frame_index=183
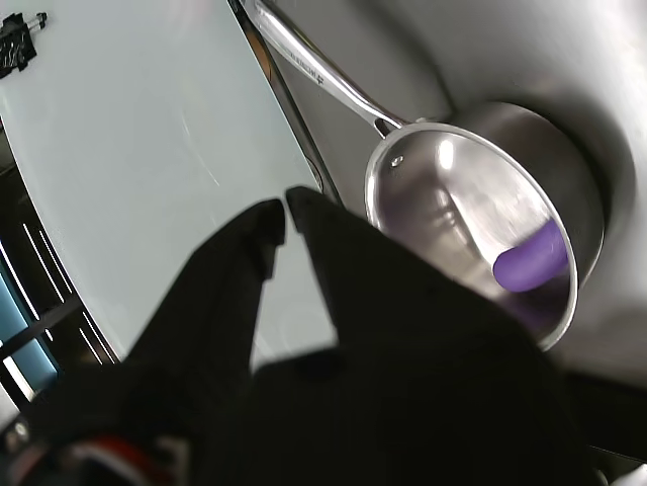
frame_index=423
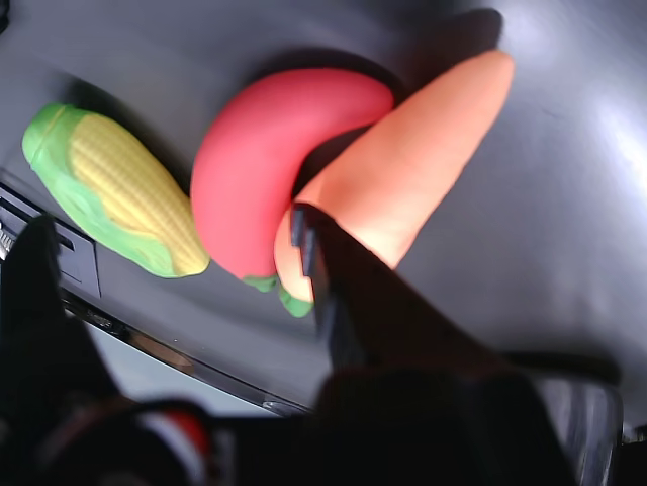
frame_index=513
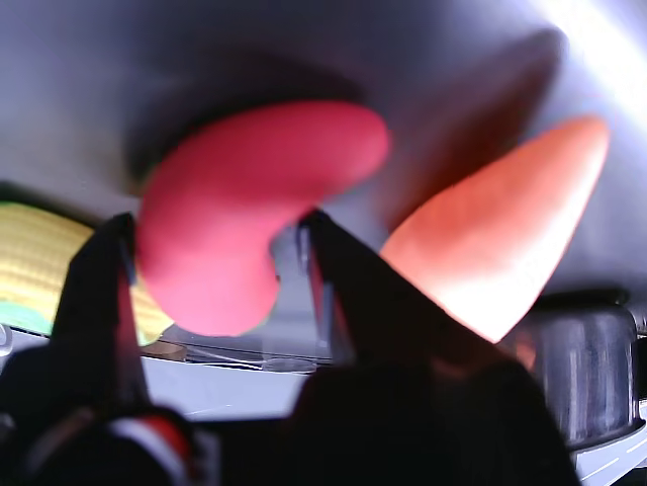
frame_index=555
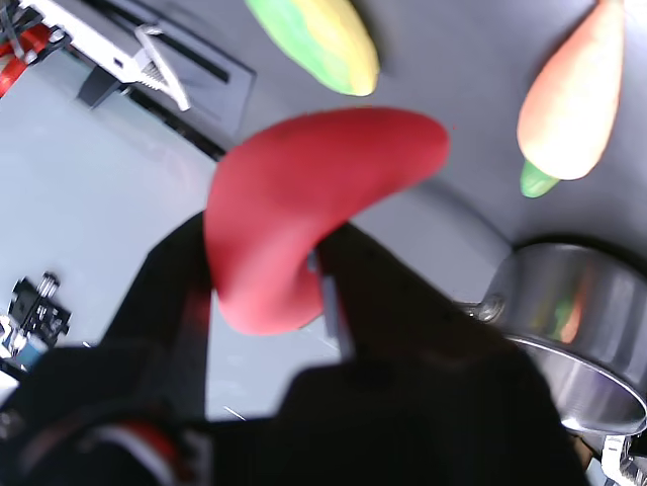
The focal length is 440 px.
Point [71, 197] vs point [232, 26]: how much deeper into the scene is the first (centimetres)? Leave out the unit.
16.0
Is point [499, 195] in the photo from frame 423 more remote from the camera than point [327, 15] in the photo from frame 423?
yep
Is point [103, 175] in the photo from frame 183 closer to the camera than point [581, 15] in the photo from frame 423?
nope
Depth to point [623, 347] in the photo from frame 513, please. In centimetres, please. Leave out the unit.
23.0
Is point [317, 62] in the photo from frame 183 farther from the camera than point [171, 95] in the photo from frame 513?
yep
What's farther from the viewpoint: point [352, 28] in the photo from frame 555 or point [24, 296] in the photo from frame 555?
point [24, 296] in the photo from frame 555
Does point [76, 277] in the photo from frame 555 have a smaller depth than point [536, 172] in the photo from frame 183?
nope
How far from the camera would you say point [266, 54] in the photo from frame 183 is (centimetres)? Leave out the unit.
58.0
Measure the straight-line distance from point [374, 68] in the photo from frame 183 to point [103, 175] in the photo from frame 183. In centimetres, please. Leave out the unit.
35.2
